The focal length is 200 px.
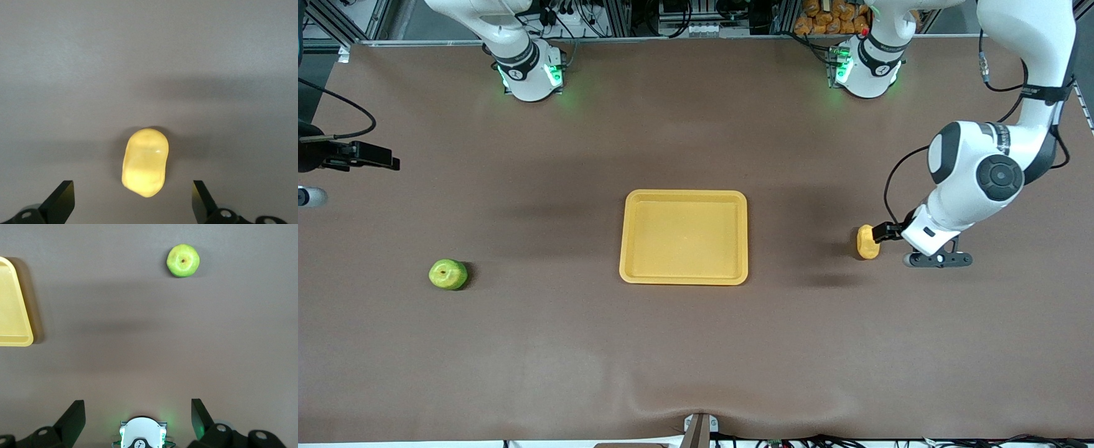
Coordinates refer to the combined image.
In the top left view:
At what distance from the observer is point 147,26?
25.6 centimetres

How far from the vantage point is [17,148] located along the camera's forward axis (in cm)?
28.3

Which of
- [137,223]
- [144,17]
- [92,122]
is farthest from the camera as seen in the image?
[137,223]

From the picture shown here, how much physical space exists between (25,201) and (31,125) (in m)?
0.122

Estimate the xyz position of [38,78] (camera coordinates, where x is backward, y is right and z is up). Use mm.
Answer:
(-266, -148, 45)

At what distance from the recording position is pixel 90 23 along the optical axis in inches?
10.03

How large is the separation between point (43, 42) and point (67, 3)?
0.058 meters

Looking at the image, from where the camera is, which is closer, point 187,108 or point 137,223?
point 187,108

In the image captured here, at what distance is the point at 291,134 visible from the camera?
28.1cm

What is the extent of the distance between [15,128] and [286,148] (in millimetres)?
385

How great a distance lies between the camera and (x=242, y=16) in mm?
255

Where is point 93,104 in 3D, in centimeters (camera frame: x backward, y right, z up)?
(-27.2, -7.6, 1.0)

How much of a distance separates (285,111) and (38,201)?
38.0cm

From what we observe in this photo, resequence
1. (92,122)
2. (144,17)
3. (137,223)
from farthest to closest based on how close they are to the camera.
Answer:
(137,223), (92,122), (144,17)

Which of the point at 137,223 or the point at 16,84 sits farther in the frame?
the point at 137,223

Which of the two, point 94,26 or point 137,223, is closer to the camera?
point 94,26

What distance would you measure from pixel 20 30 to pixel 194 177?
0.307m

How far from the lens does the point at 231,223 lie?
0.318 ft

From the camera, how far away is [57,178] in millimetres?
290

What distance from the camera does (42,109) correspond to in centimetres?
27.3

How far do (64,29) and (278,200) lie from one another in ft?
1.271

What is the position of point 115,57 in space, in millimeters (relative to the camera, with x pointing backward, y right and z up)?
(-262, -44, 71)

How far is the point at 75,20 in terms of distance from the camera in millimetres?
254
